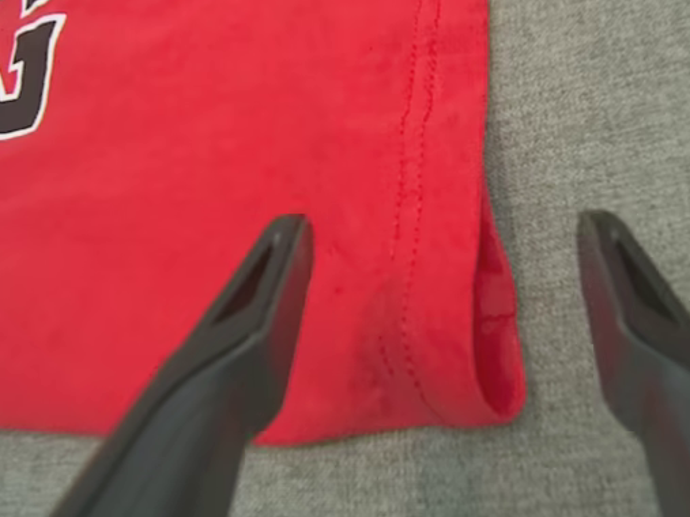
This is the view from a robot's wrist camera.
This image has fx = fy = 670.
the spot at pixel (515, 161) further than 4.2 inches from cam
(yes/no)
Yes.
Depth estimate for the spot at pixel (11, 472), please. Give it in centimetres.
17.3 centimetres.
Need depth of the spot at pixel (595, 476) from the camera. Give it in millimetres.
112 millimetres.
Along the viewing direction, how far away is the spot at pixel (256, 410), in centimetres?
8.7 centimetres.
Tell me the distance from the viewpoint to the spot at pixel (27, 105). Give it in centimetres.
21.0 centimetres.
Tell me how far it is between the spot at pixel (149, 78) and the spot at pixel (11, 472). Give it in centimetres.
10.5 centimetres.
